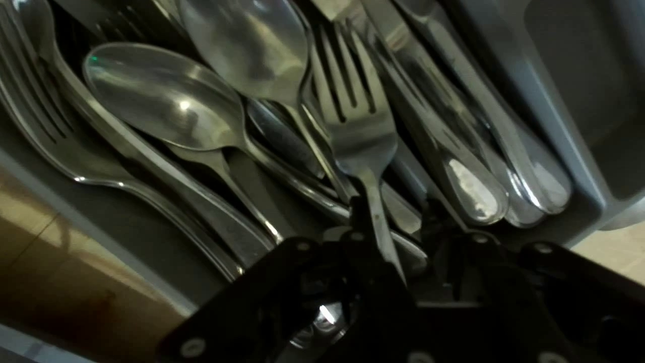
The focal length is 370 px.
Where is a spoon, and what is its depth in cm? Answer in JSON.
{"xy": [166, 96], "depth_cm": 14.8}
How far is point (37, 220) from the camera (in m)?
0.19
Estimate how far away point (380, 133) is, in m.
0.14
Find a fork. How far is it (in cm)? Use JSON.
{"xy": [359, 141], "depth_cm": 14.3}
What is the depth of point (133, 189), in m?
0.17
